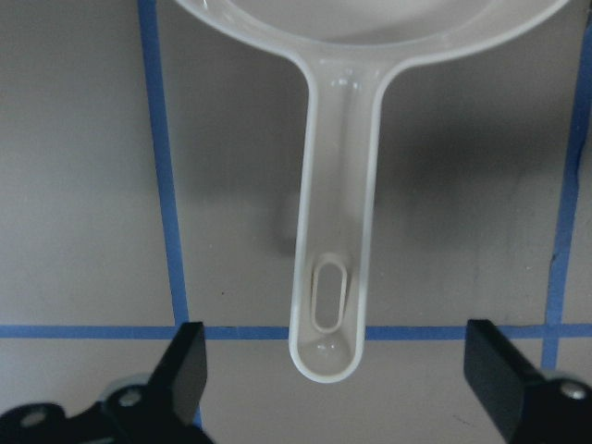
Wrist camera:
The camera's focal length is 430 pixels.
- The point at 526,120 — depth? Roughly is fine.
- Roughly 240 millimetres.
- does the point at 274,347 exceed 200 millimetres in distance from the camera
Answer yes or no.
- Yes.
- i need the depth for the point at 484,158
Roughly is fine.
- Roughly 246 millimetres.
- the depth at the point at 498,51? Roughly is fine.
- Roughly 231 millimetres.
